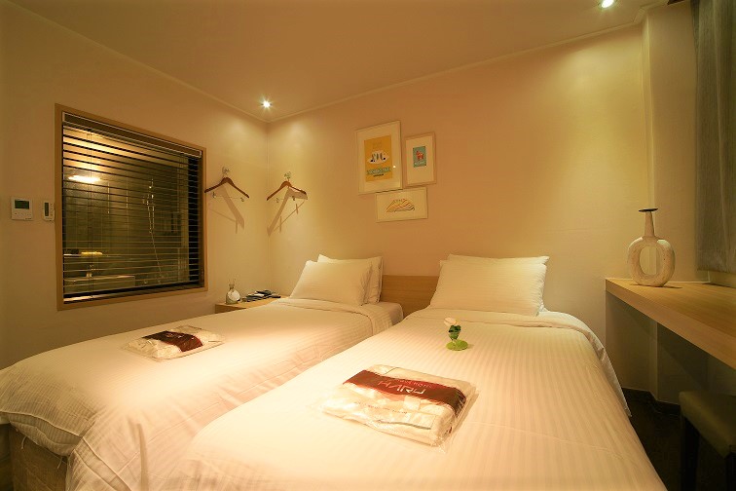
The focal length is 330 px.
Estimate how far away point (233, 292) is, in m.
2.736
